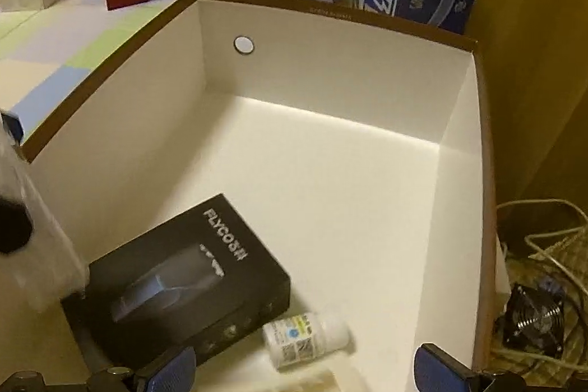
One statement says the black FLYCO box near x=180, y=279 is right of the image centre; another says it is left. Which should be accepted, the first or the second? the second
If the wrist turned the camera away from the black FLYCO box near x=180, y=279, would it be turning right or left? right
